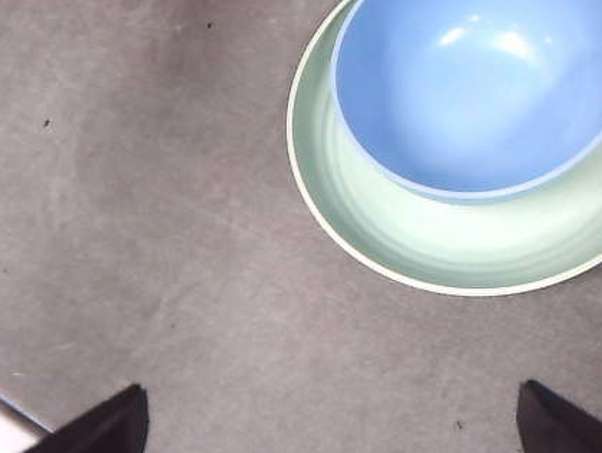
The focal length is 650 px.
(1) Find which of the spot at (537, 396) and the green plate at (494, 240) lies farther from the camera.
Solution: The green plate at (494, 240).
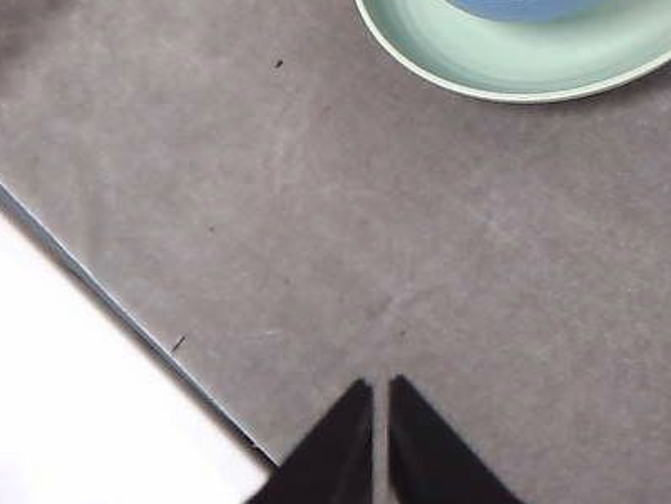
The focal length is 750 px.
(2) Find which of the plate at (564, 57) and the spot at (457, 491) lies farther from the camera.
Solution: The plate at (564, 57).
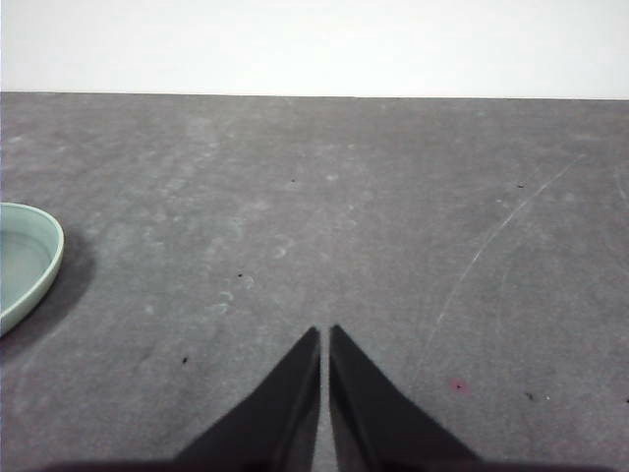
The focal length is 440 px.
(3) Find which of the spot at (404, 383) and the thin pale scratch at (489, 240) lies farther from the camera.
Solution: The thin pale scratch at (489, 240).
